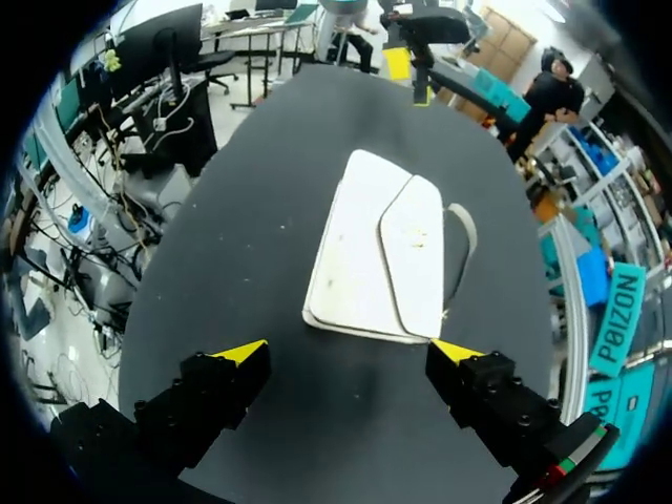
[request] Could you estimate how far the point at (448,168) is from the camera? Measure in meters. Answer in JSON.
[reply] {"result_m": 0.381}
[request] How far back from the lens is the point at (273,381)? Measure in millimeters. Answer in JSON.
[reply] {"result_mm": 183}
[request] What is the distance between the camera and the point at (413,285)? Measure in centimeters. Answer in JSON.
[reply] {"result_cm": 20.0}
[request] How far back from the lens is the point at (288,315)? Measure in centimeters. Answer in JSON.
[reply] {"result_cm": 21.2}
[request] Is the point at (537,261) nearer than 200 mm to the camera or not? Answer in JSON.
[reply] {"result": false}
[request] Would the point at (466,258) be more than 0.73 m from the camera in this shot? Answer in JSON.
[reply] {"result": false}
